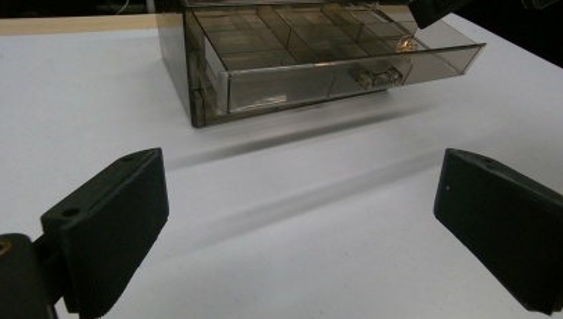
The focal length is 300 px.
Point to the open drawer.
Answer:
(347,57)

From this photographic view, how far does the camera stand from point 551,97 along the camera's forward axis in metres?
0.42

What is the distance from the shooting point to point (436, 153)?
29.4 centimetres

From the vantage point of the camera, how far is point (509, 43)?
0.55m

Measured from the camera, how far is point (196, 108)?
0.26m

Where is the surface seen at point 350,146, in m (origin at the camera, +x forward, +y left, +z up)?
(0.283, -0.064, 0.012)

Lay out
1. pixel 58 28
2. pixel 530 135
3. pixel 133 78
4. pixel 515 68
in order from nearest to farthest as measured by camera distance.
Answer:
pixel 133 78 < pixel 530 135 < pixel 58 28 < pixel 515 68

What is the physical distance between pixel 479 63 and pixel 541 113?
0.415ft

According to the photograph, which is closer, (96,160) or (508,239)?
(508,239)

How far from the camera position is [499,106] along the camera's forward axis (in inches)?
14.98

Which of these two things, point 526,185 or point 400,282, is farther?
point 400,282

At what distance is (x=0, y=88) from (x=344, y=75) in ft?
1.00

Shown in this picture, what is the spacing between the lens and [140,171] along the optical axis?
0.08m

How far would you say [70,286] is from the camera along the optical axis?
63 mm

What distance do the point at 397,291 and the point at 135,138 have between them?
23.0 centimetres

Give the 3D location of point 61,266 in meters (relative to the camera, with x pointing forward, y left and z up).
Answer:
(0.061, 0.045, -0.022)

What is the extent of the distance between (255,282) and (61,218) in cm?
14.0

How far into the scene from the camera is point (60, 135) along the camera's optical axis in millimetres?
242
